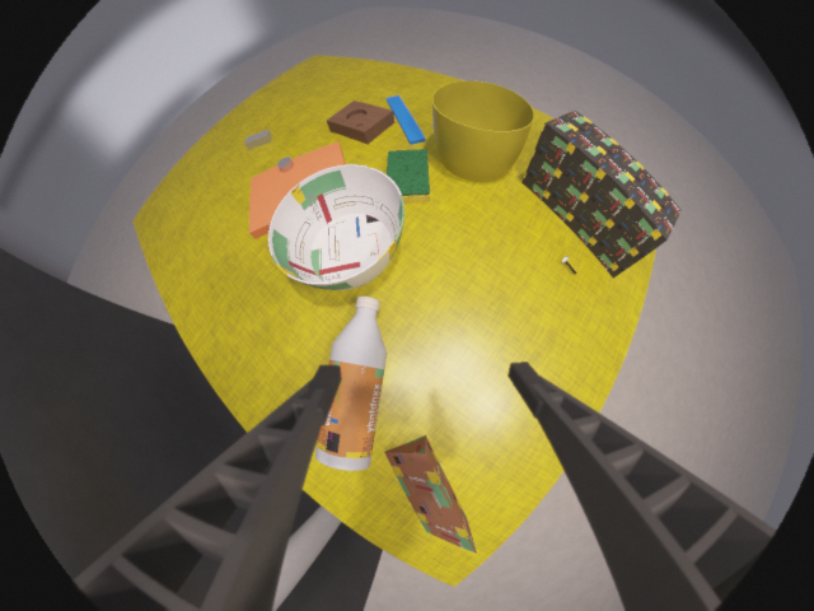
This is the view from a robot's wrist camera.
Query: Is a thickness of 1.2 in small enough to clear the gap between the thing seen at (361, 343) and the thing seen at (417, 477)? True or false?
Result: false
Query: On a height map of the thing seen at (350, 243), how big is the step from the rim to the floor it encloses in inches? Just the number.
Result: 3.5
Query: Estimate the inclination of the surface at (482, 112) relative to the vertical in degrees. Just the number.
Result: 6
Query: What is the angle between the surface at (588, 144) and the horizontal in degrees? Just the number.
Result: 0
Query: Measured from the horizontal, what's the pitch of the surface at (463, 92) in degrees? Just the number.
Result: 89
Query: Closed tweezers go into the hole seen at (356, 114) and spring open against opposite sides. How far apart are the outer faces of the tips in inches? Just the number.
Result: 1.7
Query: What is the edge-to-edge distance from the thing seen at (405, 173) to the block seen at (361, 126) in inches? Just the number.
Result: 2.9
